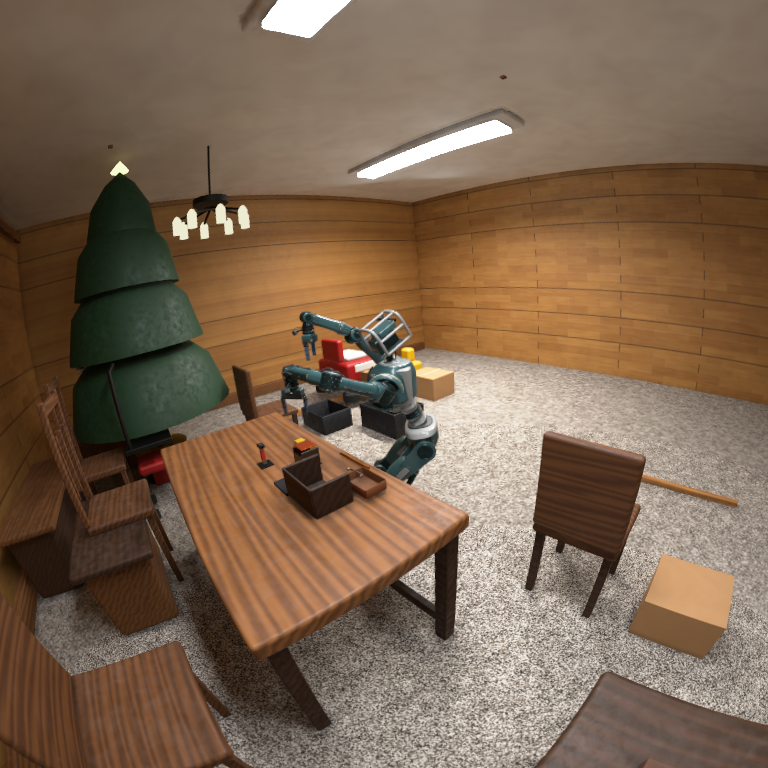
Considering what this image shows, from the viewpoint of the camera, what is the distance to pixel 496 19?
1260 millimetres

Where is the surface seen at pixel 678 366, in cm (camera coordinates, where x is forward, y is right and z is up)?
(393.4, 420.1, 25.0)

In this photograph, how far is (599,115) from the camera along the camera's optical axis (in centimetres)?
236.5

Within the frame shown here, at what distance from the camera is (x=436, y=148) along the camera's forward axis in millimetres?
3407

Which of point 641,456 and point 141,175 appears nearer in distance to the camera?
point 641,456

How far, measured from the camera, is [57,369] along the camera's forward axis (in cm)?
344.2

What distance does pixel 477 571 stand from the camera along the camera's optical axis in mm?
1803

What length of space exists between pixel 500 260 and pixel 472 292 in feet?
2.886

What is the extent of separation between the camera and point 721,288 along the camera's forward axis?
3161mm

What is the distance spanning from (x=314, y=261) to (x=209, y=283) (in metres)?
1.854

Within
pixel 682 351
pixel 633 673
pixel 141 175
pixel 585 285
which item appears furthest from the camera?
pixel 585 285

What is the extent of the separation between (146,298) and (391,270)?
5215 millimetres

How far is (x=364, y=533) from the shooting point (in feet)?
3.769

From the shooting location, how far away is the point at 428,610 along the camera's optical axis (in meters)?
1.420

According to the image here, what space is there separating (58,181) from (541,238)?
6553 mm

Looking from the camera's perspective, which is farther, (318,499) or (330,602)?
(318,499)

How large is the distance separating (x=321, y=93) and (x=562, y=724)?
406.9 centimetres

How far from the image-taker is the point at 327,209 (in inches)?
226.96

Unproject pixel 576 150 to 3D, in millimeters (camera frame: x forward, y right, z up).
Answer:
(3449, 2448, 2970)

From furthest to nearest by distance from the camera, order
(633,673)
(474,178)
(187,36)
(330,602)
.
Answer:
(474,178) > (187,36) > (633,673) > (330,602)

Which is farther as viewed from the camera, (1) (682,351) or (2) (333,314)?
(2) (333,314)

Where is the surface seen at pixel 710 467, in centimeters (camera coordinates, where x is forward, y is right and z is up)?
(217.1, 285.4, -73.0)

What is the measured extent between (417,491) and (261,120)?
3.217 meters
